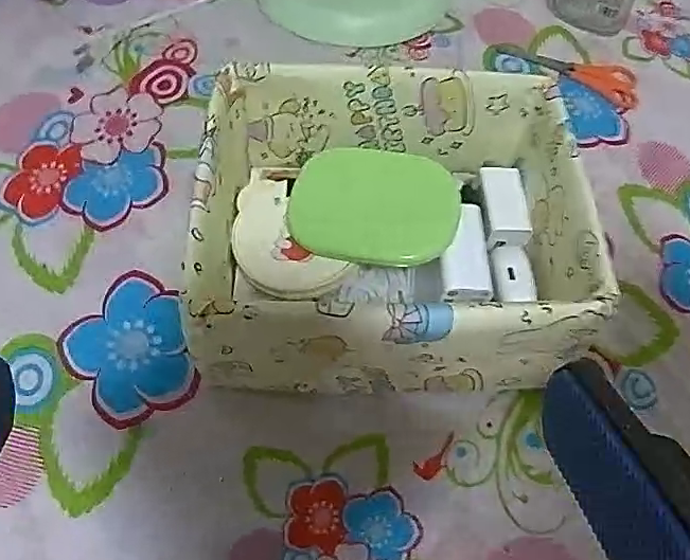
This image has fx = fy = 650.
farther-by the green oval case at (370, 202) vs the yellow patterned storage box at (378, 359)	4.7 cm.
sensor-to-flowered table at (161, 542) distance	30.5 cm.
depth of point (204, 411)	34.4 cm.
